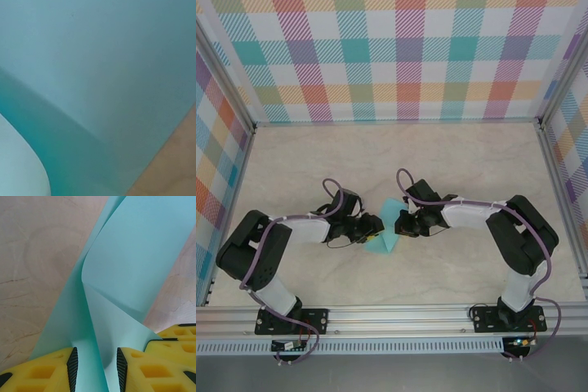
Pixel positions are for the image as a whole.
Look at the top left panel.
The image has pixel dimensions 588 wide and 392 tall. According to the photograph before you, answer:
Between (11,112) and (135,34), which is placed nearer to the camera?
(135,34)

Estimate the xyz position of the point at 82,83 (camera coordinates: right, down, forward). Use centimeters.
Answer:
(-0.5, -0.4, 9.3)

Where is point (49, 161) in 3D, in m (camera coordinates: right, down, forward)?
(-0.016, 0.021, 0.104)

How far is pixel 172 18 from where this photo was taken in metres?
0.08

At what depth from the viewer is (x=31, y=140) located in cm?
10.5

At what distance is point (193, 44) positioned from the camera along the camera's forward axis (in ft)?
0.25

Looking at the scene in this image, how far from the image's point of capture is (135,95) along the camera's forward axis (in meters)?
0.09

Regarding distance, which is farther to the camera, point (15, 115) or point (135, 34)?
point (15, 115)

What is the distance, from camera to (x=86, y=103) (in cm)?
9.4

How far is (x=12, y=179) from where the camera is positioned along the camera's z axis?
0.357ft

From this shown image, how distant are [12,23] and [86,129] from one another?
0.04 meters

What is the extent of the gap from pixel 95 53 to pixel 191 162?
0.121ft

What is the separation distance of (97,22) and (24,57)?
2.8 centimetres

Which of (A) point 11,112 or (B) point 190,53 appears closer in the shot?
(B) point 190,53

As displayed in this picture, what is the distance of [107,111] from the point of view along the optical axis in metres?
0.09

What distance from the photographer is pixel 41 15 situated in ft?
0.31
